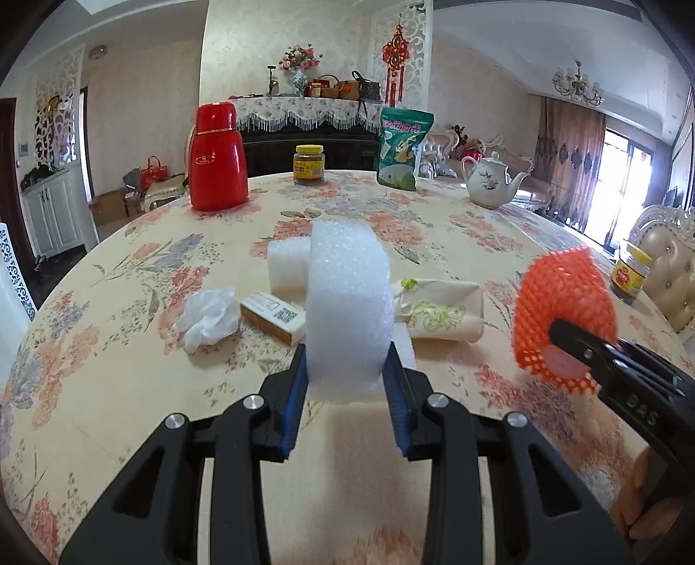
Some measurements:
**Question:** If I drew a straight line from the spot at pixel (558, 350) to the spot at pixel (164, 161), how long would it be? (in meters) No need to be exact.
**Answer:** 4.14

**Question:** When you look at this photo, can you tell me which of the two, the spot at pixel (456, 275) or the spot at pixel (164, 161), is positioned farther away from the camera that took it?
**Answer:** spot at pixel (164, 161)

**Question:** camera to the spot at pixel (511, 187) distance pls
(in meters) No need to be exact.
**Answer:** 0.63

